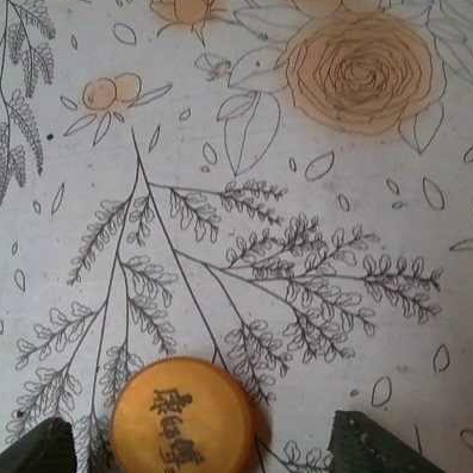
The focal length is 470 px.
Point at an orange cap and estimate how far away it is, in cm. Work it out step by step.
Location: (185, 430)
Endpoints: (111, 440), (257, 421)
Size in pixels = sqrt((257 - 111)^2 + (440 - 421)^2) = 147 px
True size: about 3.1 cm
Distance from the camera = focal length * true size / size in pixels = 470 * 3.1 / 147 = 9.9 cm
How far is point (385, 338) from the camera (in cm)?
10.4
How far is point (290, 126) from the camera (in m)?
0.122
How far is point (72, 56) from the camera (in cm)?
13.6
